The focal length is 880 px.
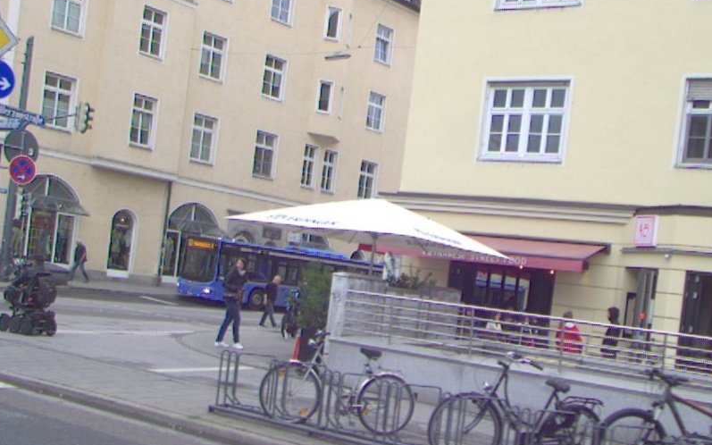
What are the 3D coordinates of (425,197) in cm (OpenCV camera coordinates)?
(183, -63, 2283)

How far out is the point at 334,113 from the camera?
48024 millimetres

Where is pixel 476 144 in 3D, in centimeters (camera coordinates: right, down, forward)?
(310, -191, 2255)

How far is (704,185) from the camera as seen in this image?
19219mm

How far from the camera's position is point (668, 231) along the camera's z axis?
18628mm

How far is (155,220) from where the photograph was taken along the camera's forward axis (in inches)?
1627

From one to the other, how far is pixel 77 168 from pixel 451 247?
25.3 metres

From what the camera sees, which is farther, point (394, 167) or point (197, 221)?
point (394, 167)

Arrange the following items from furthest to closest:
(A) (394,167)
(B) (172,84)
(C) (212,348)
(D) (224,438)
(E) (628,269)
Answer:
(A) (394,167) → (B) (172,84) → (E) (628,269) → (C) (212,348) → (D) (224,438)

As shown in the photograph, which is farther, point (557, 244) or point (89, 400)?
point (557, 244)

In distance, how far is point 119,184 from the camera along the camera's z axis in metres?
40.0

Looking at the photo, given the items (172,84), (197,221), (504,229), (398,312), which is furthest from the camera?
(197,221)

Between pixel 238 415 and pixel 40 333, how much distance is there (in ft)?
22.8

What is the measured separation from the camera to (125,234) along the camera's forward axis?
48.5 meters

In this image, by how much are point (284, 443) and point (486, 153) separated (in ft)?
49.4

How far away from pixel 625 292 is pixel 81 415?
13921 millimetres

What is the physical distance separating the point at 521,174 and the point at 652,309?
191 inches

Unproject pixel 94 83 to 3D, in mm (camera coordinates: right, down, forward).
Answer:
(-11127, -5646, 39075)

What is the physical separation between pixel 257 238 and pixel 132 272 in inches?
284

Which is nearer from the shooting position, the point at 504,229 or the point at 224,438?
the point at 224,438

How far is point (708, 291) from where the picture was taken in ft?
69.4

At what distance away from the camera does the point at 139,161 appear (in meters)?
40.0

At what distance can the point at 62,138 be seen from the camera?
38149 mm
